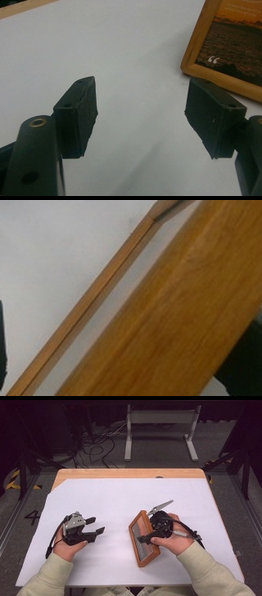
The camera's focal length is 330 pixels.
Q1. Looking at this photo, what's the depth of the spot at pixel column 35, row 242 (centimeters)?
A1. approx. 20.2 cm

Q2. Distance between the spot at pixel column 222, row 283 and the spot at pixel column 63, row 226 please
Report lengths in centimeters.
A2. approx. 15.8 cm

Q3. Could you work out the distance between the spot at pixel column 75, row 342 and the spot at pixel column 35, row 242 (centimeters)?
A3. approx. 7.3 cm

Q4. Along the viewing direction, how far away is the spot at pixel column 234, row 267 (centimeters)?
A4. approx. 6.4 cm

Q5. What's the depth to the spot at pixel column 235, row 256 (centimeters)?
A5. approx. 6.4 cm

